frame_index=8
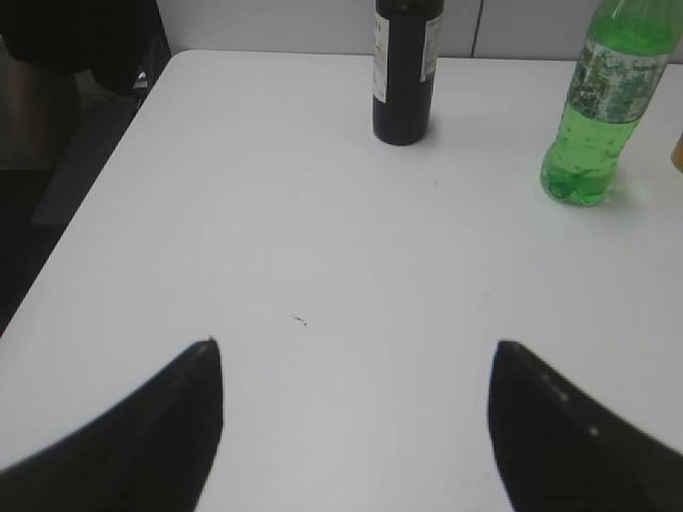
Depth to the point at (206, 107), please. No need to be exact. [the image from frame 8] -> 56cm or so.
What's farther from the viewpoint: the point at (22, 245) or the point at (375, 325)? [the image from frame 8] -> That's the point at (22, 245).
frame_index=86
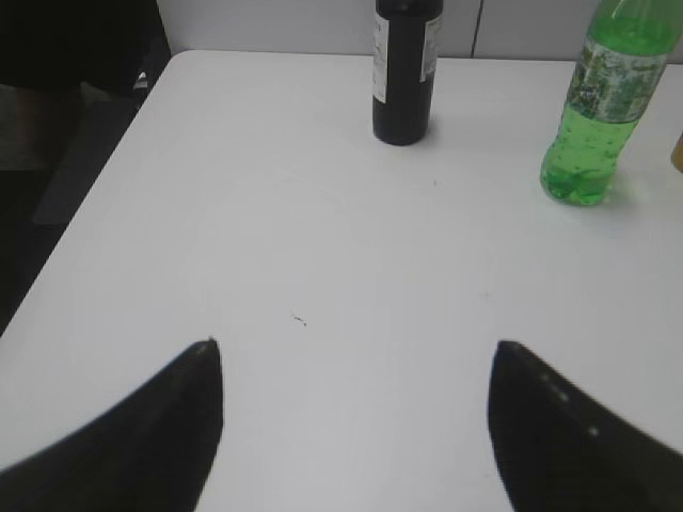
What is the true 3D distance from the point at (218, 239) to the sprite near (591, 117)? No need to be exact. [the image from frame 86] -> ~31cm
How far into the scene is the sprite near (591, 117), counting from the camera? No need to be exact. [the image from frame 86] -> Roughly 40cm.
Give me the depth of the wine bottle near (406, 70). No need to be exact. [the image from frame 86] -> Close to 46cm.
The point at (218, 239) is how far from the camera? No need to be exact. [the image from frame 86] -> It's 44cm away.
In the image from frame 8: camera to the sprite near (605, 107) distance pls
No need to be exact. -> It's roughly 39cm from the lens.
